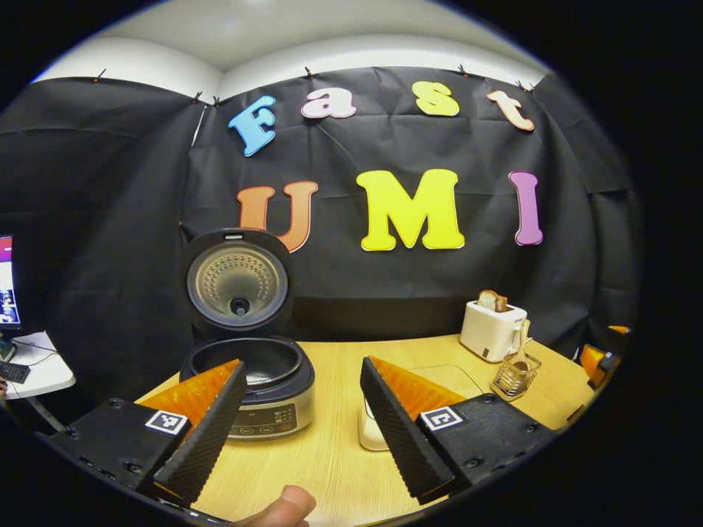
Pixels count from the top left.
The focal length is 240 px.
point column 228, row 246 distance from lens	33.9 cm.
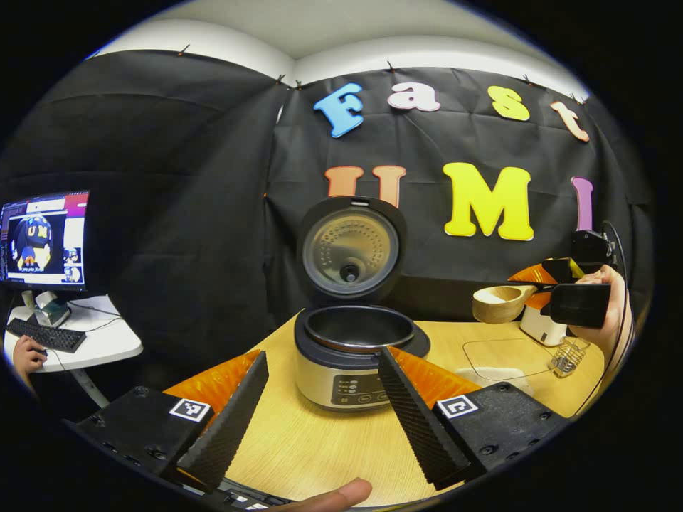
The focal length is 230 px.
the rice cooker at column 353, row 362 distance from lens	24.4 cm.
